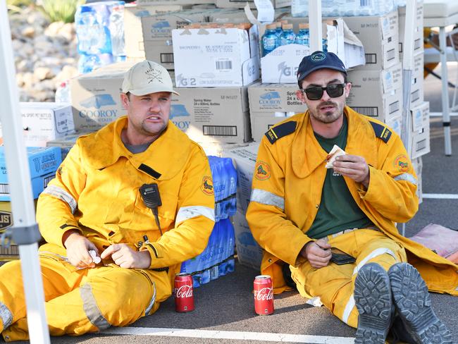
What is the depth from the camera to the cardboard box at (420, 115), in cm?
725.4
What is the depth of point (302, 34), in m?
6.301
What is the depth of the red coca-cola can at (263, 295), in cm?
494.9
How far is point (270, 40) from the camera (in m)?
6.396
